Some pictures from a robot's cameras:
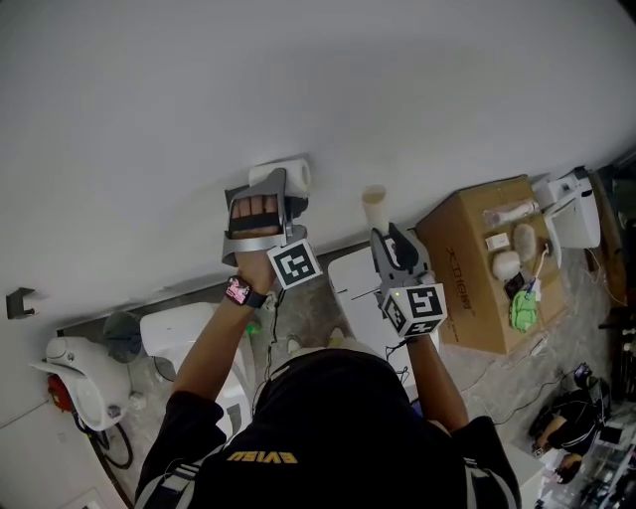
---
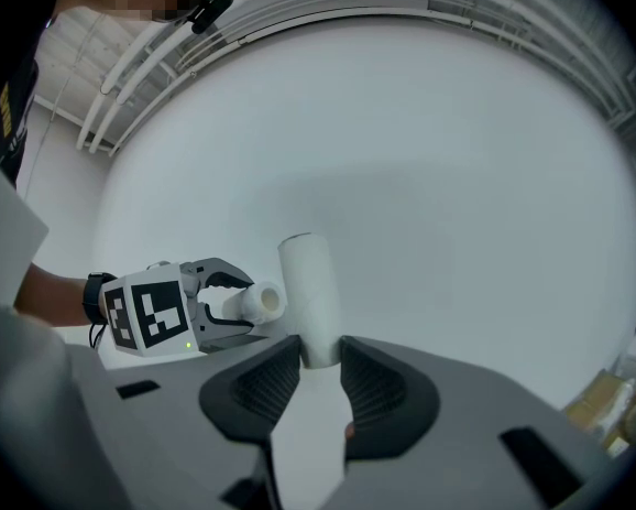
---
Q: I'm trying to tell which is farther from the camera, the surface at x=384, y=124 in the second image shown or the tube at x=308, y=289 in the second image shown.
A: The surface at x=384, y=124 in the second image shown.
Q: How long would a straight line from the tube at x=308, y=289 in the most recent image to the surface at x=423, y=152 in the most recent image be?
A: Around 37.1 centimetres.
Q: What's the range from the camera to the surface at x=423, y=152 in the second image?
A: Around 27.8 centimetres.
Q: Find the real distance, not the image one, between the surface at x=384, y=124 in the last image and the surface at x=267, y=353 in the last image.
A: Around 44.9 centimetres.
